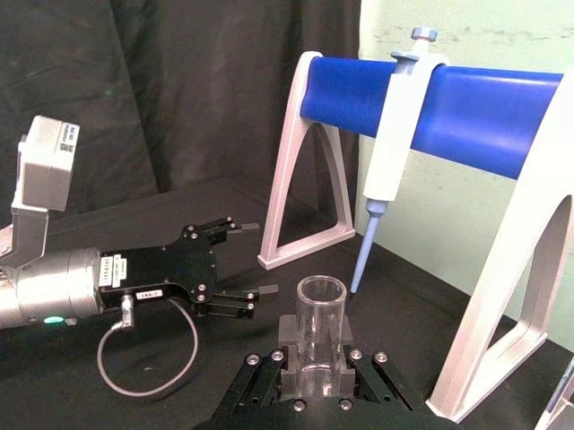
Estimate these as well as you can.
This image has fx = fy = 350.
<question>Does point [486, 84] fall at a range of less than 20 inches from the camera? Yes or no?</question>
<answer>yes</answer>
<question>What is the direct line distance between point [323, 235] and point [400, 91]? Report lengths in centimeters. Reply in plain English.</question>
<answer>Point [323, 235] and point [400, 91] are 31.5 centimeters apart.</answer>
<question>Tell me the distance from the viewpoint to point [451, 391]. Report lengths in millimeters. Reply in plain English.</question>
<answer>In camera coordinates, point [451, 391] has a depth of 281 millimeters.</answer>
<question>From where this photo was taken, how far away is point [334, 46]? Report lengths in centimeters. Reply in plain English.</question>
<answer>The distance between the lens and point [334, 46] is 74.7 centimeters.</answer>
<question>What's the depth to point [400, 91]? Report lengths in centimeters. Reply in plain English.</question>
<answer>From where the picture was taken, point [400, 91] is about 27.0 centimeters away.</answer>
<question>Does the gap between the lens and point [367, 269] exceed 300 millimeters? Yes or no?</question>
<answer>yes</answer>
